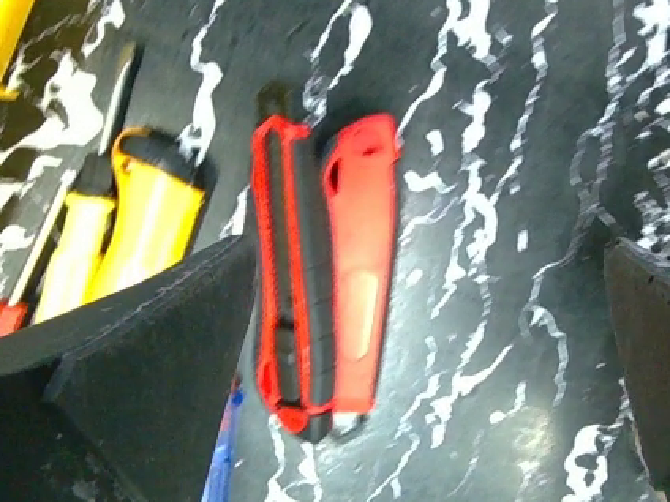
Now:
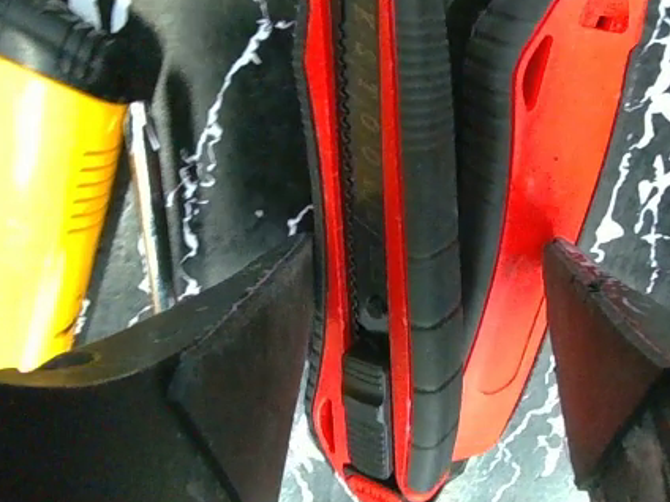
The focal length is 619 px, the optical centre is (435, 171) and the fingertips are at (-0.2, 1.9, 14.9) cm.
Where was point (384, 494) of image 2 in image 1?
[297, 414]
